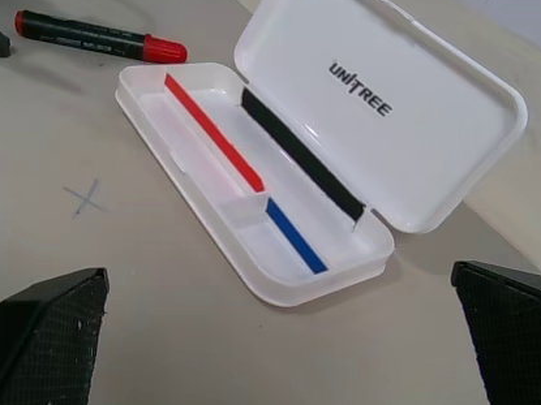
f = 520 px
Input: Treating the picture as a map oriented with south at the top, which is further south: the lid at [396, 111] or the red marker at [37, 26]?
1: the red marker
2: the lid
Output: 1
Input: With the origin at the lid at [396, 111] and x increasing to the right in the image, is the red marker at [37, 26]'s x coordinate negative or positive?
1: negative
2: positive
Output: 1
Input: To push the lid at [396, 111] off the nearer of the photo's left and right edges, which side of it do I poke, left or right?
1: right
2: left
Output: 2
